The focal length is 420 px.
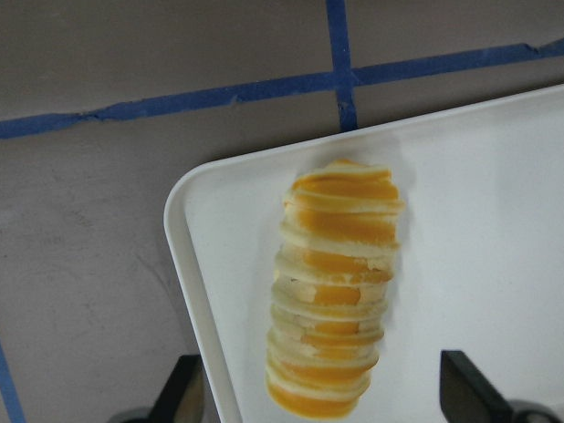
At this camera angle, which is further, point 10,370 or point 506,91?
point 10,370

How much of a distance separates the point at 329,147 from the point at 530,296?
0.525 ft

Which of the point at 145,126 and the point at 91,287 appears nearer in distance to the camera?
the point at 145,126

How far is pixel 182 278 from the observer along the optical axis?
244 mm

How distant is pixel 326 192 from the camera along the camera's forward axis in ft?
0.698

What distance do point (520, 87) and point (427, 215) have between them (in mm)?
89

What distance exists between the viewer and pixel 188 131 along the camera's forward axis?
24.0cm

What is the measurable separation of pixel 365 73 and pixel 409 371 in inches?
7.42

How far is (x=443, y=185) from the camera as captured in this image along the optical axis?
0.247 metres

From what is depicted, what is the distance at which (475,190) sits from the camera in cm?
24.8

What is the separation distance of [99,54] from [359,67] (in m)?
0.141

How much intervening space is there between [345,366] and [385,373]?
62 millimetres

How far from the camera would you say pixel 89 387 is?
10.88 inches

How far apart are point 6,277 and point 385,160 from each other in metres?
0.237

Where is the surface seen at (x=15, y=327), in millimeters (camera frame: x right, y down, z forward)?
(-166, 73, 265)

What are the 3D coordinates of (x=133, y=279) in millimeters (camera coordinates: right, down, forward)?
(-91, 42, 260)

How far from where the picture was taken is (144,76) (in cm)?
23.3

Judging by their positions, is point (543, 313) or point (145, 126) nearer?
point (145, 126)

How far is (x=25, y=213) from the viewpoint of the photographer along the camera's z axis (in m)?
0.249

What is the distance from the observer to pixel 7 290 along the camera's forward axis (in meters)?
0.260

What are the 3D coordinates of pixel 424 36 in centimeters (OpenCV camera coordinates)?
(7.8, -9.6, 23.1)
